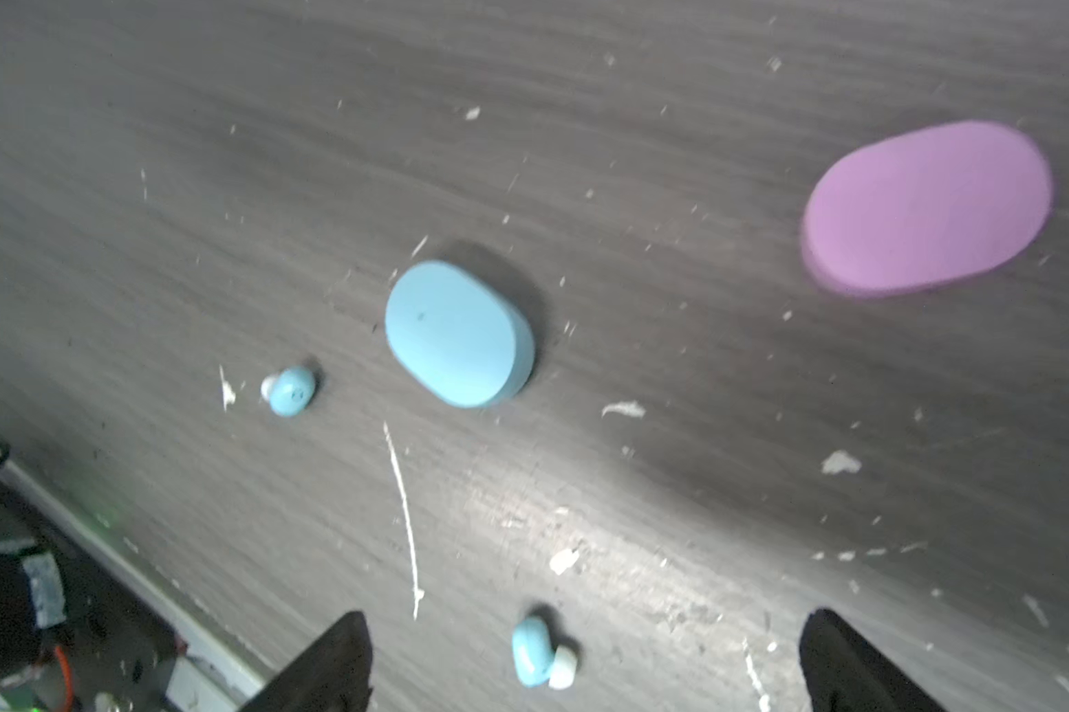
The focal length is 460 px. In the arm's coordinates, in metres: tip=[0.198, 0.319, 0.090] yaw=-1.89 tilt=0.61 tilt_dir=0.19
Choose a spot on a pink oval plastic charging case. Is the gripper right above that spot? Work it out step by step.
Pink oval plastic charging case: at (933, 203)
Going straight down, the gripper lands at: (668, 530)
Error right in the picture ≈ 0.078 m
Error up in the picture ≈ 0.096 m
Picture right, in the arm's axes = (cos(yaw), sin(yaw)) = (cos(-1.89), sin(-1.89)) = (-0.314, -0.949)
Picture up, in the arm's axes = (-sin(yaw), cos(yaw)) = (0.949, -0.314)
Move = error right × picture right + error up × picture up = 0.078 × (-0.314, -0.949) + 0.096 × (0.949, -0.314) = (0.067, -0.104) m
Goal = tip + move = (0.198, 0.319) + (0.067, -0.104) = (0.265, 0.215) m
Length of the move = √(0.067² + (-0.104)²) = 0.124 m
Lined up (within 0.02 m)? 0.124 ≥ 0.02, so no
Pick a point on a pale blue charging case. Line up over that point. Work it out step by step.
Pale blue charging case: at (457, 332)
Going straight down, the gripper lands at: (668, 530)
Error right in the picture ≈ -0.070 m
Error up in the picture ≈ 0.066 m
Picture right, in the arm's axes = (cos(yaw), sin(yaw)) = (cos(-1.89), sin(-1.89)) = (-0.314, -0.949)
Picture up, in the arm's axes = (-sin(yaw), cos(yaw)) = (0.949, -0.314)
Move = error right × picture right + error up × picture up = -0.070 × (-0.314, -0.949) + 0.066 × (0.949, -0.314) = (0.085, 0.046) m
Goal = tip + move = (0.198, 0.319) + (0.085, 0.046) = (0.283, 0.365) m
Length of the move = √(0.085² + 0.046²) = 0.097 m
Lined up before moving (within 0.02 m)? 0.097 ≥ 0.02, so no
